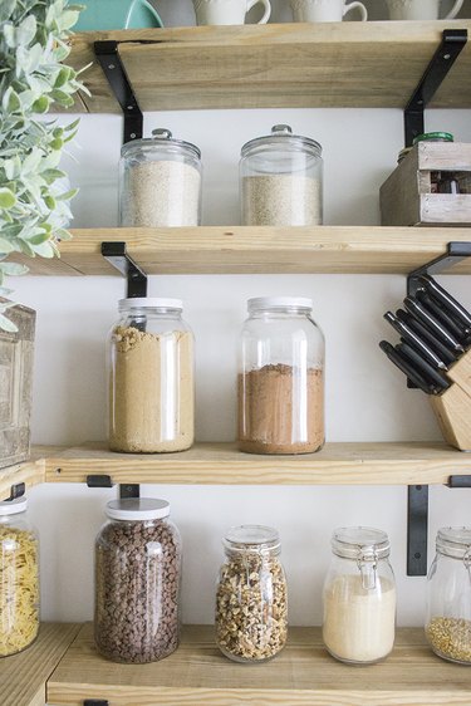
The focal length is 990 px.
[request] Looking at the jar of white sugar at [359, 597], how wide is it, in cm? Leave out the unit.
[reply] 11
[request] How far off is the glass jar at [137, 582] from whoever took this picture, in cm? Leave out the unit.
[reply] 156
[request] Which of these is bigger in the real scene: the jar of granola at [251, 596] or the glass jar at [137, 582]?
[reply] glass jar
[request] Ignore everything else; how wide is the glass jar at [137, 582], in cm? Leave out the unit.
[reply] 13
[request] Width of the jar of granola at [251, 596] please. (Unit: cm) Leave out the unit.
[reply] 11
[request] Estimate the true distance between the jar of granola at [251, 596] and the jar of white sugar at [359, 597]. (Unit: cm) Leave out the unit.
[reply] 17
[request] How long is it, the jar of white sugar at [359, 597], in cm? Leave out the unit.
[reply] 22
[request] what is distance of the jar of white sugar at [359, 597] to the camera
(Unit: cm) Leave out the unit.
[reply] 156
